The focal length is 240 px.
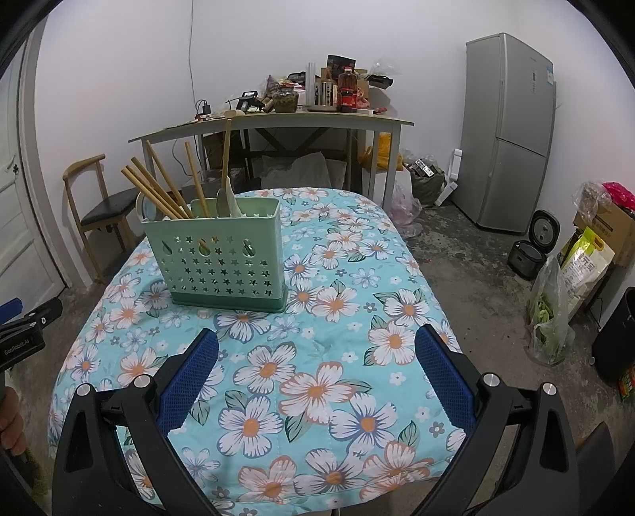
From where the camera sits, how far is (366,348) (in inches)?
10.93

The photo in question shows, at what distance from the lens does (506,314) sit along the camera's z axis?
0.923m

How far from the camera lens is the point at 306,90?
109.7cm

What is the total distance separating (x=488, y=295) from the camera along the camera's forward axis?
1.045 metres

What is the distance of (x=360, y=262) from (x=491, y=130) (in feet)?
5.897

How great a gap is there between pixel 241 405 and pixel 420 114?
232.9 centimetres

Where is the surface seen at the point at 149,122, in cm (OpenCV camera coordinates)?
(-127.2, -107.6, 132.8)

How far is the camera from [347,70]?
1.027 meters

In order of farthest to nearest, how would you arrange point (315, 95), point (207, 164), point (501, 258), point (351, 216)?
point (207, 164)
point (501, 258)
point (315, 95)
point (351, 216)

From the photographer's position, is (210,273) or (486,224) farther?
(486,224)

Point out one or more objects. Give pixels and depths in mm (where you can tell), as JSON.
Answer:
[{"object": "floral tablecloth", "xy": [337, 357], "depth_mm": 268}, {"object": "cluttered desk", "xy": [277, 118], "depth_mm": 760}, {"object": "grey fridge", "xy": [507, 131]}, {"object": "rice cooker", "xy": [528, 254]}, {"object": "mint green utensil holder", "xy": [222, 261], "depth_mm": 291}]

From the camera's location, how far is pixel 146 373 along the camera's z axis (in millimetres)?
229

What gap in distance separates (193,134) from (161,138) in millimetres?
178

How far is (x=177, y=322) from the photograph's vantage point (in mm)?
299

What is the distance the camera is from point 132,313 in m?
0.303

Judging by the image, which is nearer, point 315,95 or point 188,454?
point 188,454

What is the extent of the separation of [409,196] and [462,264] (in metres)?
0.581

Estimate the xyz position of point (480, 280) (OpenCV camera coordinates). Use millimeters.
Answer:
(929, 102, 1142)
